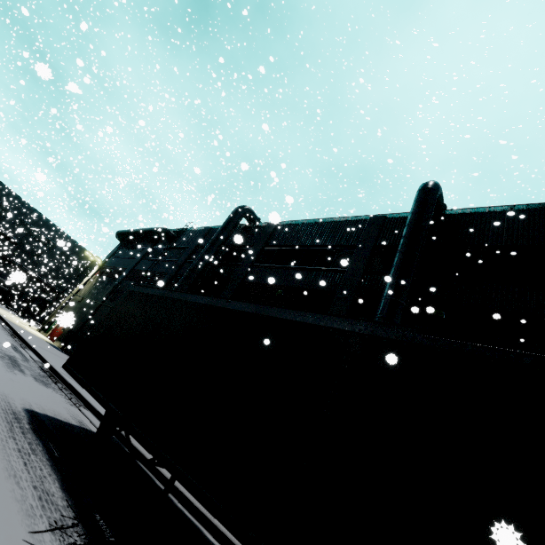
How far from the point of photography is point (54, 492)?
4451 mm

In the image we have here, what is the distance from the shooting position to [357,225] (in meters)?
17.3

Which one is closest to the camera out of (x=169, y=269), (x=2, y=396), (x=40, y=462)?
(x=40, y=462)

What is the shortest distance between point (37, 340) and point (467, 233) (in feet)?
94.9

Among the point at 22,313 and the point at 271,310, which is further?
the point at 22,313

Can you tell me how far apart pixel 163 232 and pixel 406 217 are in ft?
74.9

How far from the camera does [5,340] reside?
1557 cm

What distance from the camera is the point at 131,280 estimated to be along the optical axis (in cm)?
2773

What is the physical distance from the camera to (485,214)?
1344 cm

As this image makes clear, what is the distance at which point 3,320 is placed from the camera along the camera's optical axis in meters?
22.7

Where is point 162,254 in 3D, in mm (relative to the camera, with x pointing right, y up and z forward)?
(-10995, 1857, 28546)

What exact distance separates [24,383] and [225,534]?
8284 millimetres

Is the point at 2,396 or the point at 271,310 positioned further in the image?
the point at 2,396

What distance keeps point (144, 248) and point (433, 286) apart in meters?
29.2

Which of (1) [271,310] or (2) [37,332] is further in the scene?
(2) [37,332]

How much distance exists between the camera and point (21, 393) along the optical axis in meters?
8.26

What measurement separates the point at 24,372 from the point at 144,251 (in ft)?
68.6

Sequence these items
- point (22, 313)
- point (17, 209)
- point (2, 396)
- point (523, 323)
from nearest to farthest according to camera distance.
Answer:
point (2, 396) → point (523, 323) → point (22, 313) → point (17, 209)

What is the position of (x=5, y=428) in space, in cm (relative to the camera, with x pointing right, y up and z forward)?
(-526, -307, 561)

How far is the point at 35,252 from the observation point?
49.7m

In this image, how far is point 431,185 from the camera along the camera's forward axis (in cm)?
1377

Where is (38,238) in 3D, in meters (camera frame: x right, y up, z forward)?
(-41.11, 6.06, 50.10)

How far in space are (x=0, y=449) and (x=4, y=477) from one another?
0.95 metres
